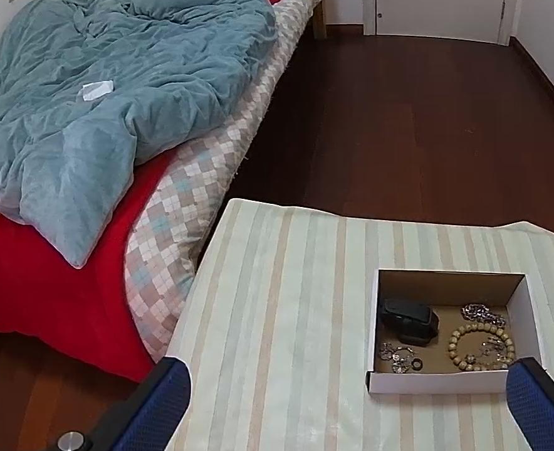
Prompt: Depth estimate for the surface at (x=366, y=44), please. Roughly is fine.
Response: 208 cm

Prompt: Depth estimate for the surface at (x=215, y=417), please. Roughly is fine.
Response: 40 cm

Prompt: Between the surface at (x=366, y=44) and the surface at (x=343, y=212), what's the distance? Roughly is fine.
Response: 142 cm

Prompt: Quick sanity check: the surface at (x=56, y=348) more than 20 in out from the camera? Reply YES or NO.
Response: YES

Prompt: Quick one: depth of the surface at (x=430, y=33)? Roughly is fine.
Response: 209 cm

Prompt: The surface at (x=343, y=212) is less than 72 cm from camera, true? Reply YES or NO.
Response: NO

